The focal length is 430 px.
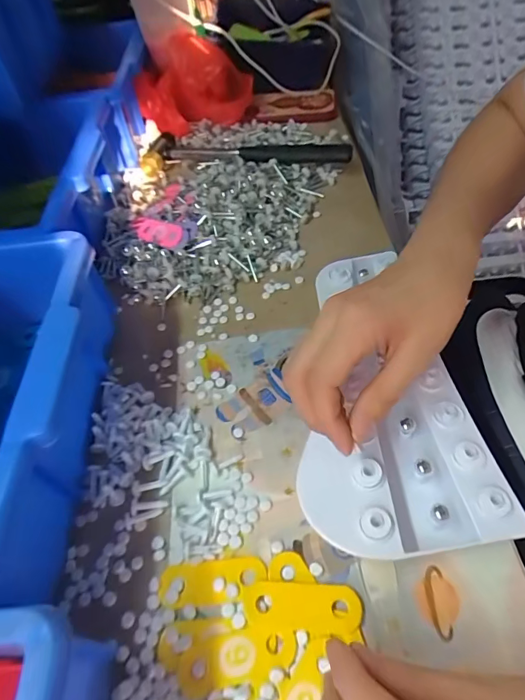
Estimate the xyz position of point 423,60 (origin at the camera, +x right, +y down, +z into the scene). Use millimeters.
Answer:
(268, -482, 711)

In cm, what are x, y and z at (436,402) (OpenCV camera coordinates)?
(11.0, 3.3, 26.9)

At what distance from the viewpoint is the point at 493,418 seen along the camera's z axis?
31.0 centimetres

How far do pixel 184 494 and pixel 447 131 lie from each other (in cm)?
71.1

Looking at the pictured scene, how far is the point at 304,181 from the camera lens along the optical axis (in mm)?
487

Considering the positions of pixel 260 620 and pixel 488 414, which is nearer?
pixel 260 620

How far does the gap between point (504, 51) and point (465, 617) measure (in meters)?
0.850

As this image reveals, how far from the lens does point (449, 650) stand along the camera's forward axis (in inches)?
8.76

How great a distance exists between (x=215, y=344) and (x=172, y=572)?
0.175 meters

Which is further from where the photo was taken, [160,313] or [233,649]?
[160,313]

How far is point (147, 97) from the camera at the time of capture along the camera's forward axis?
1.740 ft

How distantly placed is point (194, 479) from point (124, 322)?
173 millimetres

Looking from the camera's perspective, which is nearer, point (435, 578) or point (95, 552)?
point (435, 578)

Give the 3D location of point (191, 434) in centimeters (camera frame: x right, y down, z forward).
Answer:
(-5.1, 6.0, 30.3)

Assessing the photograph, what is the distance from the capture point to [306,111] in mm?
578

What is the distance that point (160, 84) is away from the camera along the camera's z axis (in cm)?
53.0

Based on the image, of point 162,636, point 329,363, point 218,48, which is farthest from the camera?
point 218,48

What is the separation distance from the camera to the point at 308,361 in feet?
0.741

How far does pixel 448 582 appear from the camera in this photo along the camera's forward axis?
0.239m

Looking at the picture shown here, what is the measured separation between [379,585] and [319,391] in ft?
0.398

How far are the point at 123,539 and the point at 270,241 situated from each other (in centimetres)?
28.5

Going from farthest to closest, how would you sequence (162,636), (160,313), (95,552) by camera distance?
(160,313), (95,552), (162,636)

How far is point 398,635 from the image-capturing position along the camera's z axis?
229mm
